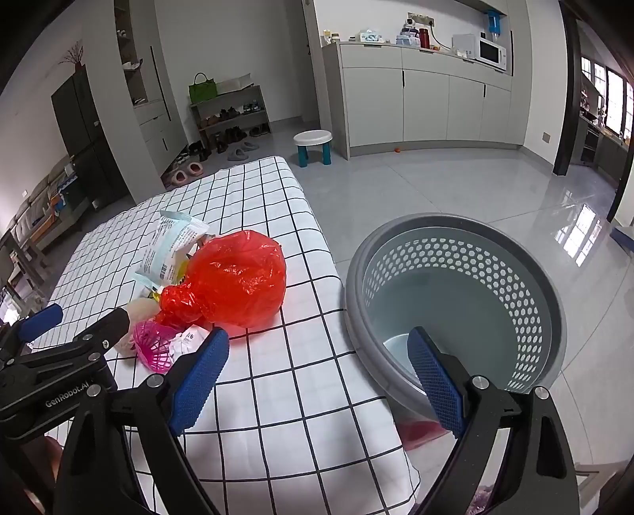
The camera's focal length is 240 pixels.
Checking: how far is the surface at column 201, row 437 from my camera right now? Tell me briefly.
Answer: Around 16 cm.
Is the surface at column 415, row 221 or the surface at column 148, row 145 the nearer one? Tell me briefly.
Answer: The surface at column 415, row 221, by the look of it.
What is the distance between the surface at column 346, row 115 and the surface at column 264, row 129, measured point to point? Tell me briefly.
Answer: About 147 cm apart.
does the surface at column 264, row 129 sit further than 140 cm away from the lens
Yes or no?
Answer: yes
